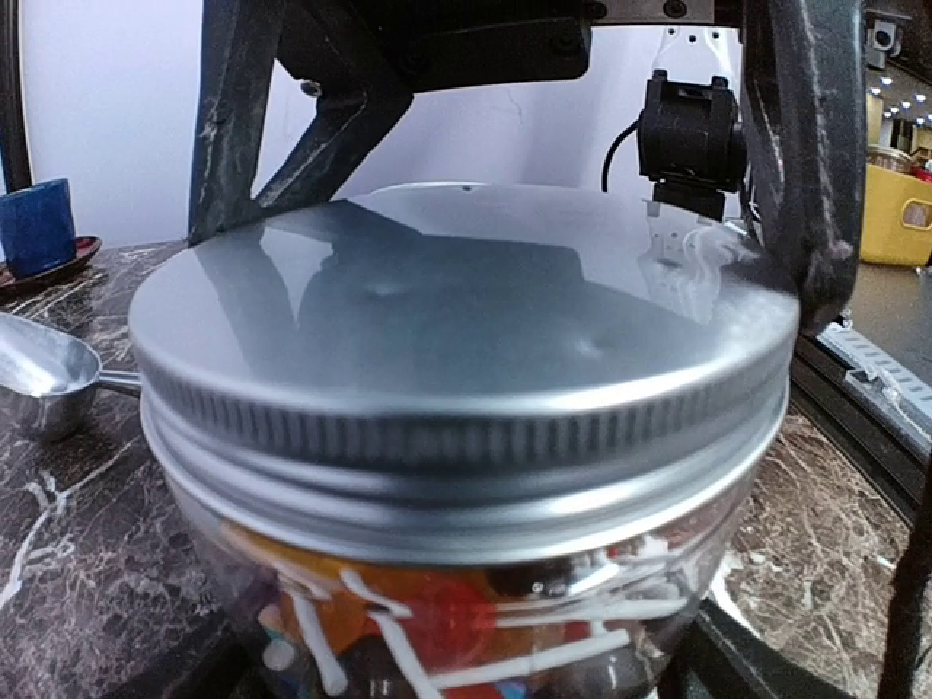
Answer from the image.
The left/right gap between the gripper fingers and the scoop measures 19.3 centimeters left.
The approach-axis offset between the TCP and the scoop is 10.0 centimeters.
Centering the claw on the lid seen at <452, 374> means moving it 0.2 centimeters left and 6.9 centimeters up.
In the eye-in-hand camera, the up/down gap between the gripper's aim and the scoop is 0.2 centimeters up.
